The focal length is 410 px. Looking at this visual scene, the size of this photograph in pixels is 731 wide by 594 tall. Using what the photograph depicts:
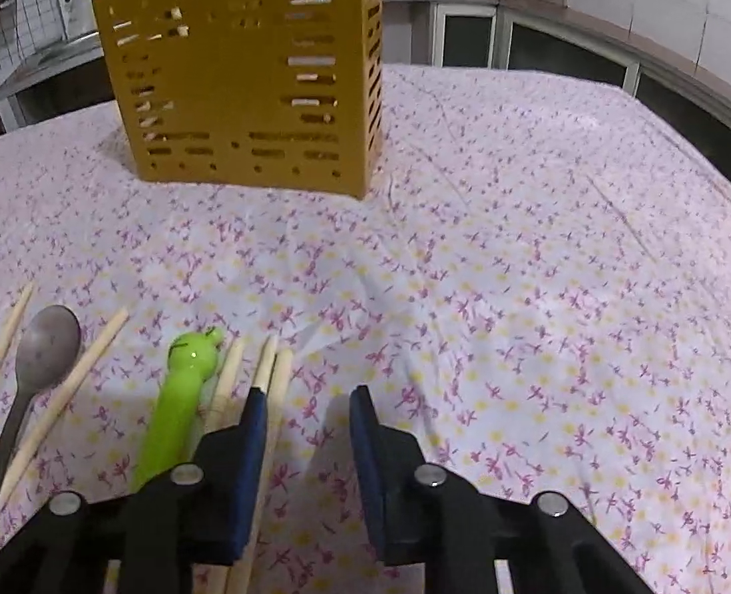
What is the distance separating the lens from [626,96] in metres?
0.39

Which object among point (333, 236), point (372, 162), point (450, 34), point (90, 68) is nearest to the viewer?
point (333, 236)

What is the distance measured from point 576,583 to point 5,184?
0.42 metres

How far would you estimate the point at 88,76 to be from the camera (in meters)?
0.70

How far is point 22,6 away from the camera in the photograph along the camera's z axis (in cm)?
70.0

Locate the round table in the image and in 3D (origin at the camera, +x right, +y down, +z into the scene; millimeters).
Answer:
(604, 267), at (123, -14, 184)

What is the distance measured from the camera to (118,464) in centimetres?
11.4

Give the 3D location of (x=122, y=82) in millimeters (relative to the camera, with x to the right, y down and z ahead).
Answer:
(-137, -126, 184)

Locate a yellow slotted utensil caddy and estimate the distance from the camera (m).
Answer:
(252, 74), 0.177 m

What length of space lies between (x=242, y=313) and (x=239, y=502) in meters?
0.10

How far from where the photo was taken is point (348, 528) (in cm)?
10.8

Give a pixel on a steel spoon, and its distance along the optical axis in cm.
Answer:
(45, 346), 13.2 cm

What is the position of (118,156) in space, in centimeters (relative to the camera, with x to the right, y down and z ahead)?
(-18.4, -10.8, 25.7)

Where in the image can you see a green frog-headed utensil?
[178,399]

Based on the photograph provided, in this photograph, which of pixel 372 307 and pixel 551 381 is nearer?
pixel 551 381

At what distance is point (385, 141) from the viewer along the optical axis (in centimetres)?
26.1

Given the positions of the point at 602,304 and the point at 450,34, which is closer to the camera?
the point at 602,304

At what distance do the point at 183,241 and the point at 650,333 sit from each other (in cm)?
23.2

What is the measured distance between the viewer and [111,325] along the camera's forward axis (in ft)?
0.50

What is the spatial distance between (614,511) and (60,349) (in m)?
0.22

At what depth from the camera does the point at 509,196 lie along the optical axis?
0.727ft
